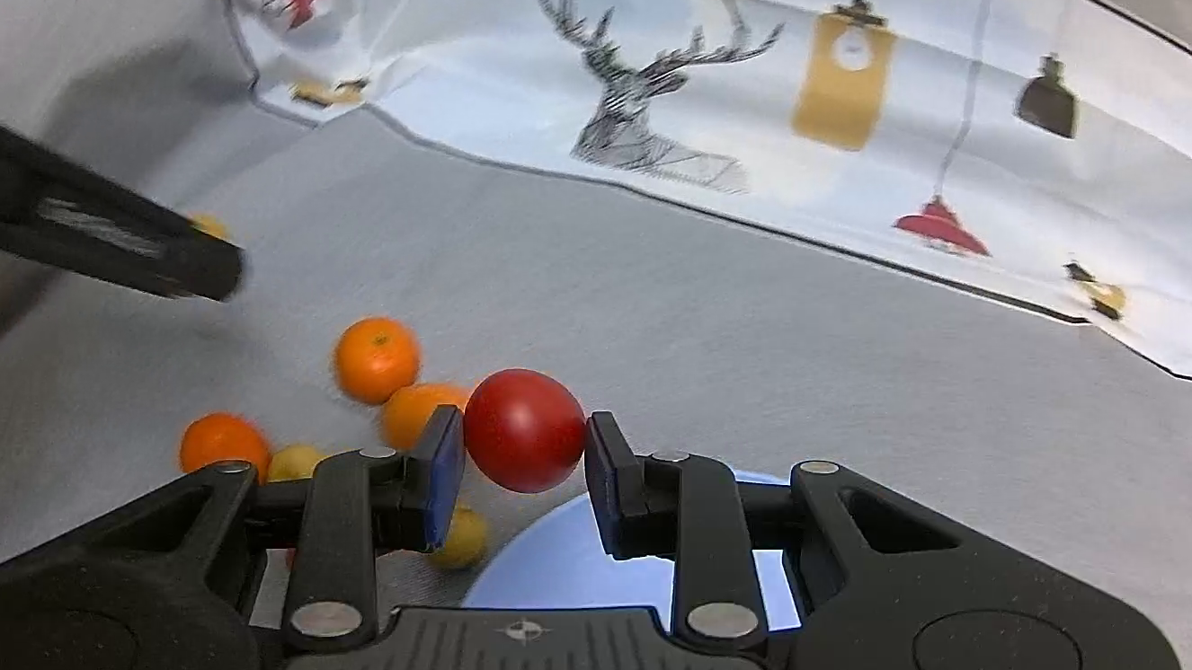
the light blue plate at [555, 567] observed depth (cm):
23.8
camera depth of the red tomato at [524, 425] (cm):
14.3
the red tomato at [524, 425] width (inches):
1.1
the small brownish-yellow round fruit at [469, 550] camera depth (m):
0.237
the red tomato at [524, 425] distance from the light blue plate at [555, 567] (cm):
12.4
